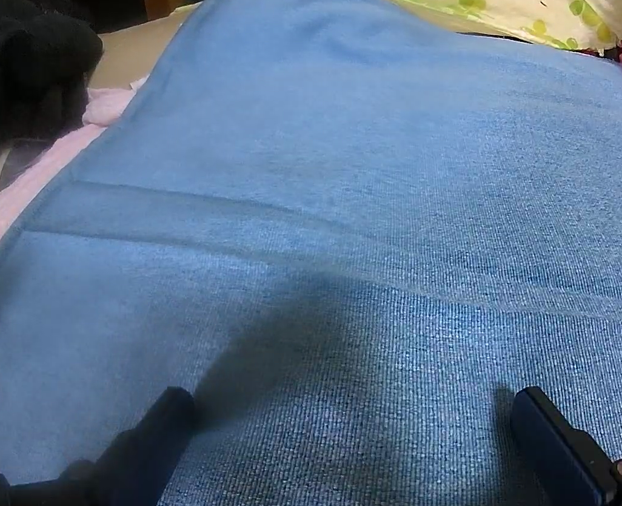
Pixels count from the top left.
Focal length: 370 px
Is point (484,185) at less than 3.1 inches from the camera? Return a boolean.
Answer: false
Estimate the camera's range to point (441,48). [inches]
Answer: Looks like 14.9 inches.
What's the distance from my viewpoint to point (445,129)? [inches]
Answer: I'd say 8.6 inches.
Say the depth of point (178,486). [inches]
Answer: Its depth is about 3.6 inches.
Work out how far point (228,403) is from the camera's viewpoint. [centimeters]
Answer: The depth is 11.1 centimeters.
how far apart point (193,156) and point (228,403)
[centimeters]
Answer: Estimated: 17.4 centimeters.
